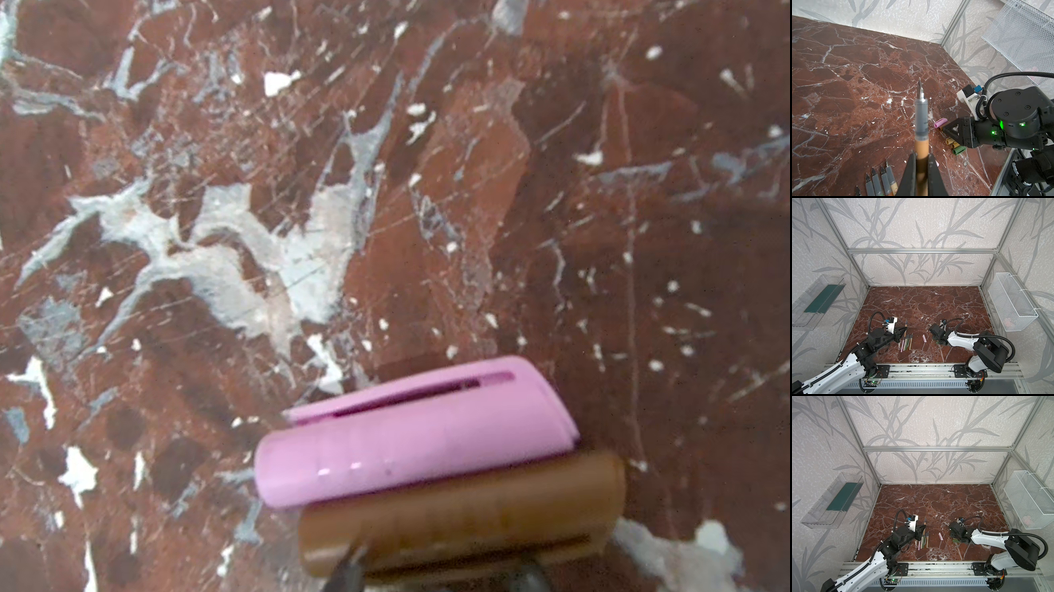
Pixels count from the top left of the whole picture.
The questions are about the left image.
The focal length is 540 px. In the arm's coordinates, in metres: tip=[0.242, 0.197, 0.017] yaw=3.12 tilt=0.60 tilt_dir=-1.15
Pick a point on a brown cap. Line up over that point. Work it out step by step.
Brown cap: at (464, 514)
Going straight down, the gripper lands at: (425, 581)
Offset right in the picture ≈ 0.008 m
Offset up in the picture ≈ 0.013 m
Picture right, in the arm's axes = (cos(yaw), sin(yaw)) = (cos(3.12), sin(3.12)) = (-1.000, 0.022)
Picture up, in the arm's axes = (-sin(yaw), cos(yaw)) = (-0.022, -1.000)
Move = offset right · picture right + offset up · picture up = 0.008 · (-1.000, 0.022) + 0.013 · (-0.022, -1.000) = (-0.008, -0.013) m
Goal = tip + move = (0.242, 0.197) + (-0.008, -0.013) = (0.234, 0.184) m
Length of the move = √((-0.008)² + (-0.013)²) = 0.015 m
Lined up before moving (within 0.02 m)? 0.015 < 0.02, so yes
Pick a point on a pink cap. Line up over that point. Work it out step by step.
Pink cap: at (414, 440)
Going straight down, the gripper lands at: (425, 581)
Offset right in the picture ≈ -0.002 m
Offset up in the picture ≈ 0.024 m
Picture right, in the arm's axes = (cos(yaw), sin(yaw)) = (cos(3.12), sin(3.12)) = (-1.000, 0.022)
Picture up, in the arm's axes = (-sin(yaw), cos(yaw)) = (-0.022, -1.000)
Move = offset right · picture right + offset up · picture up = -0.002 · (-1.000, 0.022) + 0.024 · (-0.022, -1.000) = (0.001, -0.024) m
Goal = tip + move = (0.242, 0.197) + (0.001, -0.024) = (0.243, 0.173) m
Length of the move = √(0.001² + (-0.024)²) = 0.024 m
Lined up before moving (within 0.02 m)? 0.024 ≥ 0.02, so no
